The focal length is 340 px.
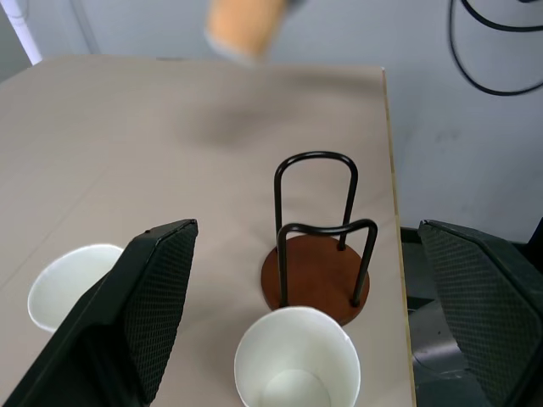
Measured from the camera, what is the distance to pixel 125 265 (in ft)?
0.227

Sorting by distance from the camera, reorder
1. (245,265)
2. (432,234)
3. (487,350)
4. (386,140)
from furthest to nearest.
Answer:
(386,140) → (245,265) → (432,234) → (487,350)

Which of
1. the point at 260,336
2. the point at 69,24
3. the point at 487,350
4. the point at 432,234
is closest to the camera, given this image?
the point at 487,350

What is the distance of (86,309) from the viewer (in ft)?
0.199

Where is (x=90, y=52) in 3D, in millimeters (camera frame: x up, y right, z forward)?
(442, -525, 946)

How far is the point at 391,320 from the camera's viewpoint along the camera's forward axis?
296 mm

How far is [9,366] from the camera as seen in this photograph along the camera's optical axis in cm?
28.6

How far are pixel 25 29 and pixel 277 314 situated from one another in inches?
43.63

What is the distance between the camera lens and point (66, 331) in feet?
0.192

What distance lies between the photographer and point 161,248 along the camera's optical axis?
0.075 m

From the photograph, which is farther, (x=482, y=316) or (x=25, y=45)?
(x=25, y=45)

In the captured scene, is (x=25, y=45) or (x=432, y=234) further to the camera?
(x=25, y=45)

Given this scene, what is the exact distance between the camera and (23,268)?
357 millimetres

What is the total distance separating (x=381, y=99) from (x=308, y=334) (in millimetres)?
474

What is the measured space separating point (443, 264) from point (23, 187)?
537 millimetres

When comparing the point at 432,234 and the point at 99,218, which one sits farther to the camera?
the point at 99,218

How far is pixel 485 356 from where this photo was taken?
2.86 inches

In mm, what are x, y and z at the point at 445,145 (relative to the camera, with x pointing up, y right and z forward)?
(167, 477, 920)

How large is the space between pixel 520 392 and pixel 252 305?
0.858 feet

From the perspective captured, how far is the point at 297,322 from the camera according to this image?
22.2 cm

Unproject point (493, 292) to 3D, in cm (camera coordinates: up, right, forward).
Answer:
(-1.8, 4.6, 7.0)

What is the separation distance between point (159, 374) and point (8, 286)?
14.53 inches

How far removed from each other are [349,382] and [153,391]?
166 mm
